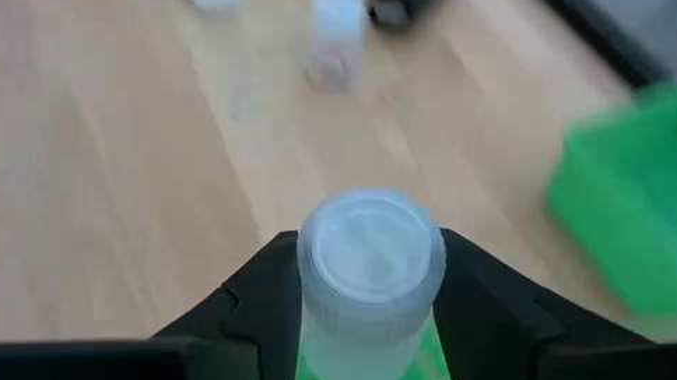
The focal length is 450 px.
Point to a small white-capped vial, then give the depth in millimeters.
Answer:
[369, 273], 89 millimeters

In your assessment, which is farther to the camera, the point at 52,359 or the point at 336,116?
the point at 336,116

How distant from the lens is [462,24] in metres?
0.360

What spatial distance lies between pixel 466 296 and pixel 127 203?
0.214 m

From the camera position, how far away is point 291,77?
30.7 cm

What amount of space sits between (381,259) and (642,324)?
22.7 centimetres

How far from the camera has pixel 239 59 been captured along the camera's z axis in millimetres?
310

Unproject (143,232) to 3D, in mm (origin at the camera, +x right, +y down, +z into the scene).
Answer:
(-104, 23, 237)

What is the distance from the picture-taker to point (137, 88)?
0.938 ft

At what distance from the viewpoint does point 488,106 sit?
0.316 m

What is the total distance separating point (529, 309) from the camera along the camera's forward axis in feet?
0.223

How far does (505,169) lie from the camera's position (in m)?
0.290

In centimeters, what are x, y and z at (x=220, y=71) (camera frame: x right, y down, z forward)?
(-8.1, -8.1, 30.2)

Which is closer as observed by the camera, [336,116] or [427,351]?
[427,351]

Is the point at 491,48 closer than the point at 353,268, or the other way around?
the point at 353,268

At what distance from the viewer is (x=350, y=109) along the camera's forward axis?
0.299 meters

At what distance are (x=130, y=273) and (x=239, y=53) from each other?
16.8 centimetres

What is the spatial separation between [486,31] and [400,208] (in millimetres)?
310
